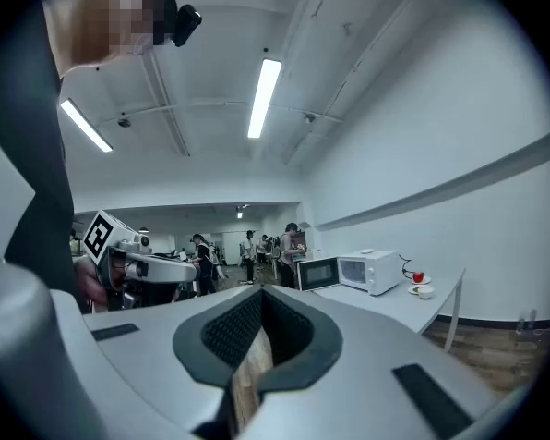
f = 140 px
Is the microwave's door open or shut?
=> The microwave's door is open.
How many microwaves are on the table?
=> Just one
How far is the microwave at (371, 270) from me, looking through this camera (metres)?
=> Approximately 0.77 meters
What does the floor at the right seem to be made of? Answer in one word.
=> Wood
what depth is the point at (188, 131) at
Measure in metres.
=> Approximately 2.24 meters
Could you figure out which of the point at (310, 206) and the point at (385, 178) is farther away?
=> The point at (310, 206)
